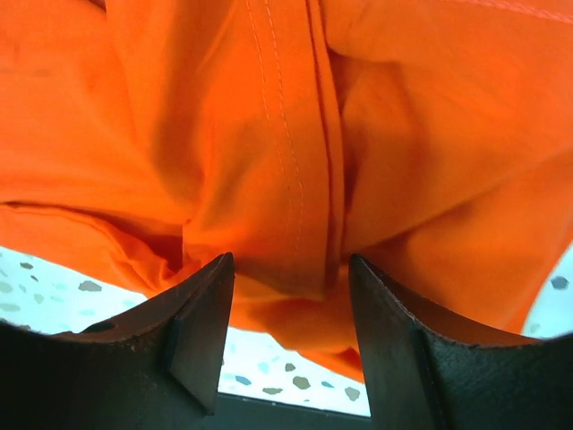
What's the depth to the point at [524, 187]? Reply in plain English. In this image, the depth of the point at [524, 187] is roughly 12 cm.
Answer this for the image: the point at [204, 335] closer to the camera than the point at [269, 223]? Yes or no? yes
What's the z-distance of the point at [229, 119] from the camera? Reply in plain English. The estimated depth of the point at [229, 119] from the camera is 13 cm.
The point at [253, 80] is how far from the camera? Reply in plain English. The z-distance from the camera to the point at [253, 80] is 12 cm.
